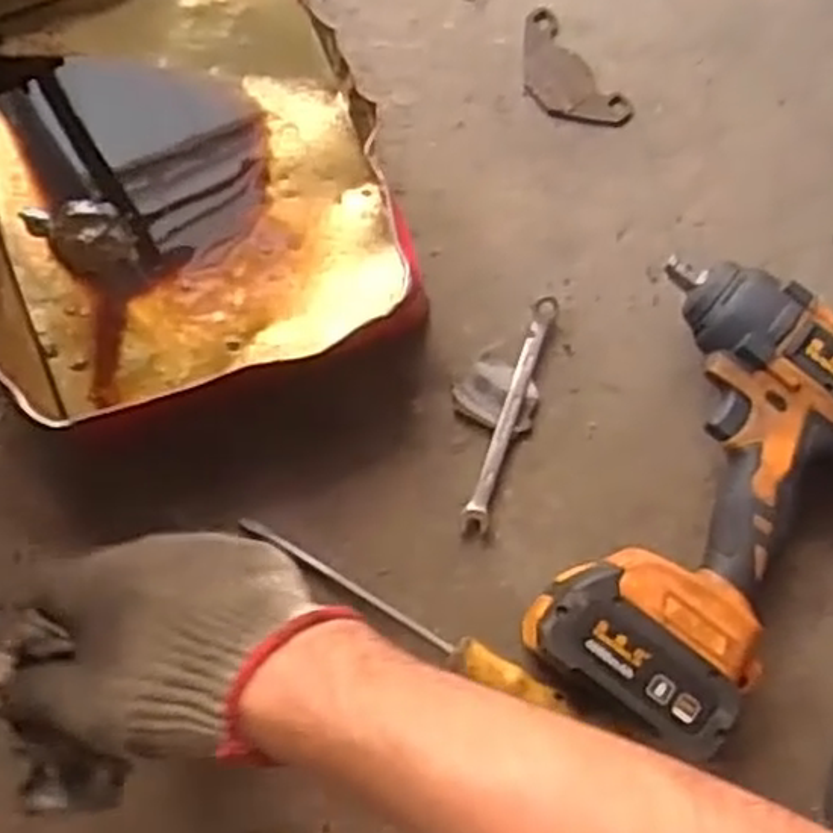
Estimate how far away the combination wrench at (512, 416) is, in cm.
57.6
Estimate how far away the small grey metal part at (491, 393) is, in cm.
57.6
